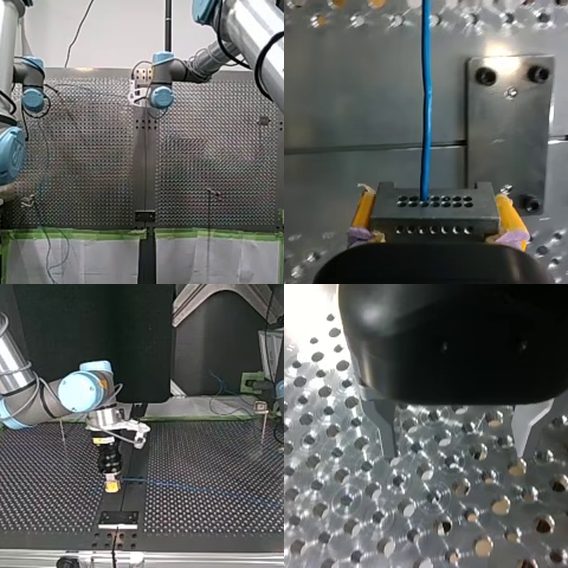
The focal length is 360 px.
The camera is separated from the bolted holder plate at (510, 127) by 209 mm.
The distance between the lens and pixel (566, 111) is 215 mm.
The z-distance from the camera to pixel (297, 98) is 194 mm.
Measured from the camera, pixel (440, 82) is 201 mm away.
Pixel (286, 111) is at a depth of 196 mm.
Looking through the camera, pixel (495, 147) is about 211 mm away.
The range from the camera to pixel (392, 46) is 193 mm.
